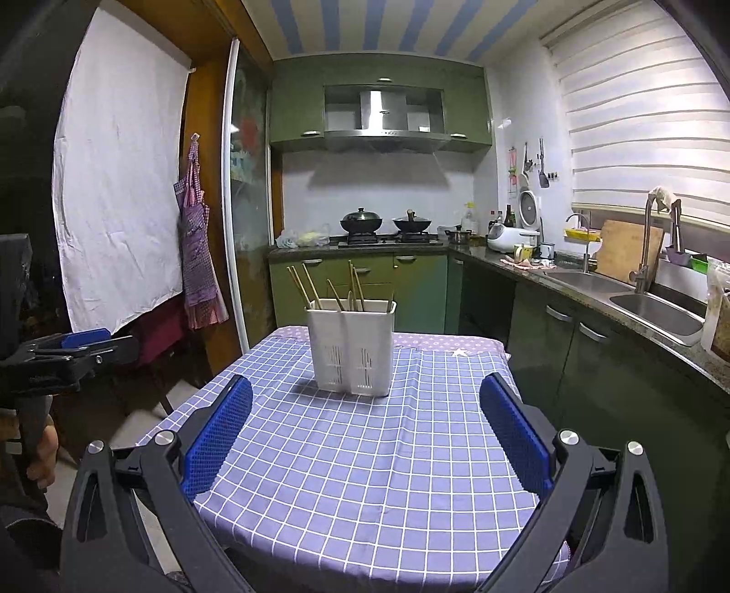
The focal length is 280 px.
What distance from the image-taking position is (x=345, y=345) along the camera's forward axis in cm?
45.2

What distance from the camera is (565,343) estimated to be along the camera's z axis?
0.743 m

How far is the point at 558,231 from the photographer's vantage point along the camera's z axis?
1.369 meters

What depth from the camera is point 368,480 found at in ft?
0.977

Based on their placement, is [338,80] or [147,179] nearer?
[147,179]

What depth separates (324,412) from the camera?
43.5cm

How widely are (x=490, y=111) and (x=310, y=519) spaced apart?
2565 mm

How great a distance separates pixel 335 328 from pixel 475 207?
231.8 centimetres

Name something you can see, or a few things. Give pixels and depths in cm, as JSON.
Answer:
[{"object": "caddy", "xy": [350, 349], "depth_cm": 45.2}, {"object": "counter", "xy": [524, 278], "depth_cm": 98.2}]

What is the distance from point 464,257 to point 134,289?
5.779ft

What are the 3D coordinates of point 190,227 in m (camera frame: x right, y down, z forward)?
(-0.854, -0.367, 1.180)

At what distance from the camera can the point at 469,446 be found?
337mm

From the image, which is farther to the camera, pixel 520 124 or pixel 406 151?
pixel 406 151

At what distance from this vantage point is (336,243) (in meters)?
2.107

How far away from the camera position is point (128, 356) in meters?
0.146

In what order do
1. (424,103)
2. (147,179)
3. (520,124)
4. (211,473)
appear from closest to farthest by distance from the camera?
1. (211,473)
2. (147,179)
3. (520,124)
4. (424,103)

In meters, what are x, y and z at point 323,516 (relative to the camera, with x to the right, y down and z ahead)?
(-0.043, 0.241, 0.245)

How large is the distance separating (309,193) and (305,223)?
0.875 ft
